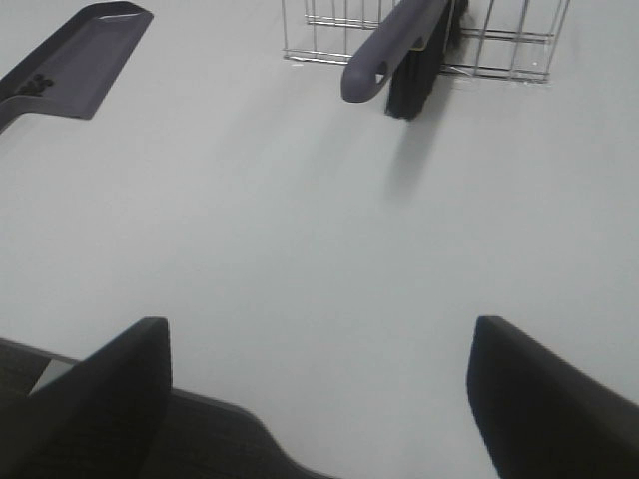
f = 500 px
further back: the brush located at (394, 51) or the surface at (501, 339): brush located at (394, 51)
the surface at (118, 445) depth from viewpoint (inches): 3.6
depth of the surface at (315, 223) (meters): 0.435
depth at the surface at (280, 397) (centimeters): 34.1
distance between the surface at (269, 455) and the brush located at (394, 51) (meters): 0.291
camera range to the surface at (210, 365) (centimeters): 35.9
